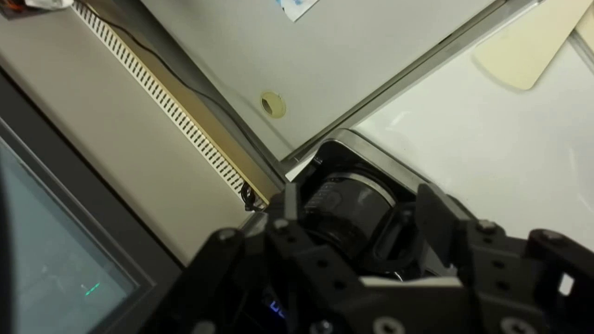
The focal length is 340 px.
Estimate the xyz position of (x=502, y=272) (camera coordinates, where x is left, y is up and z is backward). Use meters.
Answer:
(-0.055, -0.028, -0.092)

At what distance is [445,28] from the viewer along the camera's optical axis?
0.464m

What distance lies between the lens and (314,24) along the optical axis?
0.577 m

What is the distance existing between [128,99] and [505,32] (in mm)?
665

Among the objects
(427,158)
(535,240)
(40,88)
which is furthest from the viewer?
(40,88)

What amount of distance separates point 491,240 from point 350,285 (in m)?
0.062

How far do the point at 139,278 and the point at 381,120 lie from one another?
0.499m

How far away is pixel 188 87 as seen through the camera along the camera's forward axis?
0.747 metres

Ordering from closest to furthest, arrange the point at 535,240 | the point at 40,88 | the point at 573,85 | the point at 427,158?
the point at 535,240, the point at 573,85, the point at 427,158, the point at 40,88

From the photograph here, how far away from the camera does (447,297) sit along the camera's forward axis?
0.092 metres

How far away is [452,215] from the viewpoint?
135 millimetres

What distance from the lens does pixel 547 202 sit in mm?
431

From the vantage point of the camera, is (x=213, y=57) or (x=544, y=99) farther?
(x=213, y=57)

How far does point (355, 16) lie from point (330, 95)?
0.152 m

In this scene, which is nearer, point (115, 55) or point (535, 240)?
point (535, 240)

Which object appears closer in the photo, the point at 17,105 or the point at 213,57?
the point at 17,105

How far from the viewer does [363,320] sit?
7.3cm

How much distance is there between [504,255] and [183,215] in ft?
2.199

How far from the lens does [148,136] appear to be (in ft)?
2.314

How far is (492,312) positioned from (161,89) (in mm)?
742

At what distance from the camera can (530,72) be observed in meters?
0.369

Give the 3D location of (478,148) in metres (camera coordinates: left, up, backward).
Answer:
(-0.235, 0.026, -0.444)

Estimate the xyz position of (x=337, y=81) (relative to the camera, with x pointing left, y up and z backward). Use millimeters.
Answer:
(-71, 156, -613)
